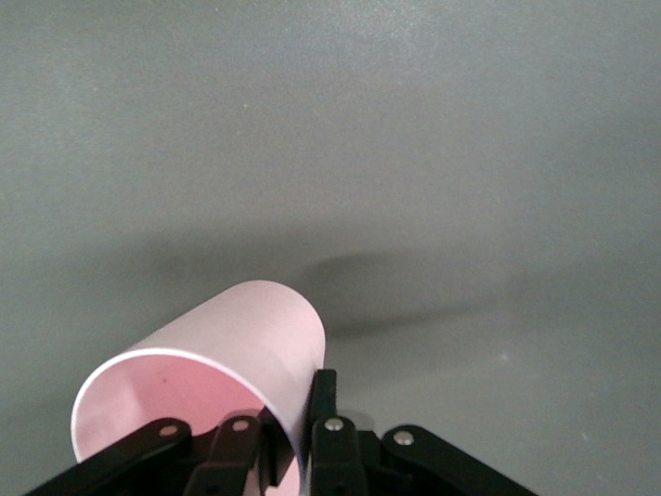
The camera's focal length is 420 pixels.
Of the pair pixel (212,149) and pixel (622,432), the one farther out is pixel (622,432).
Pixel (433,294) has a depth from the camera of 25 cm.
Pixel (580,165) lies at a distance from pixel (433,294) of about 11 cm.
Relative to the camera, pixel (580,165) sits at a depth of 23 cm.
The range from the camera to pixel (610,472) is 29 cm.
